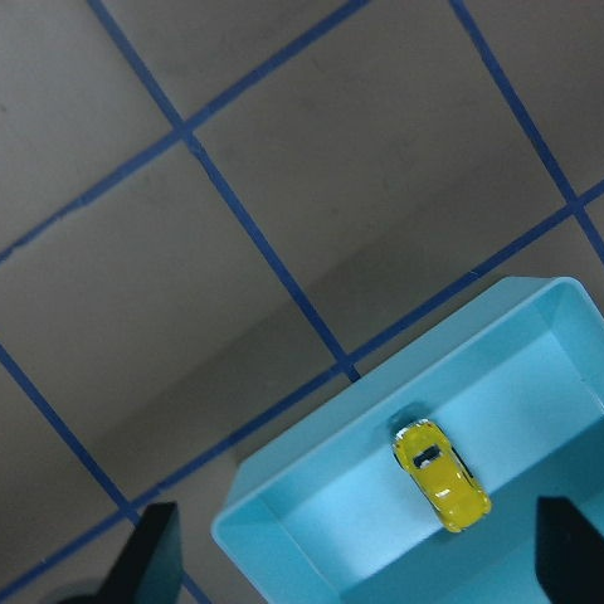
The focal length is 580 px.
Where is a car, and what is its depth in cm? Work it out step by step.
Location: (424, 452)
Opposite edges: (405, 426), (475, 522)
Span in the image = sqrt((475 - 405)**2 + (522 - 426)**2) = 119 px
True span ~ 10.6 cm
Depth = focal length * true span / span in the image = 580 * 10.6 / 119 = 51.7 cm
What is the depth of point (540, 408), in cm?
52.2
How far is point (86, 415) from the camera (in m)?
0.513
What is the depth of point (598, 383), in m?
0.492
